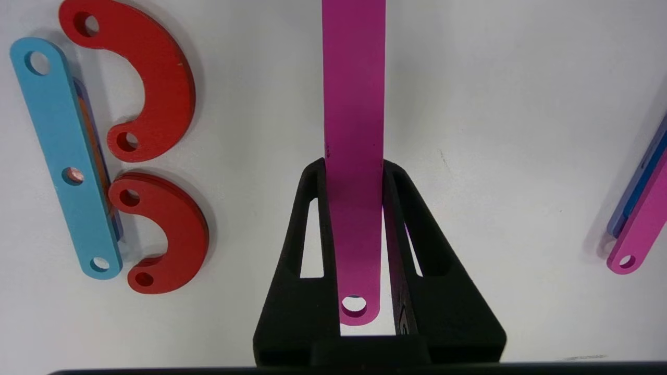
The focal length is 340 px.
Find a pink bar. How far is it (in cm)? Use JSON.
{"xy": [353, 17], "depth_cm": 10.1}
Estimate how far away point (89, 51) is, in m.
0.150
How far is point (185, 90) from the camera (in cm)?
15.1
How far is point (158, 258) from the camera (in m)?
0.188
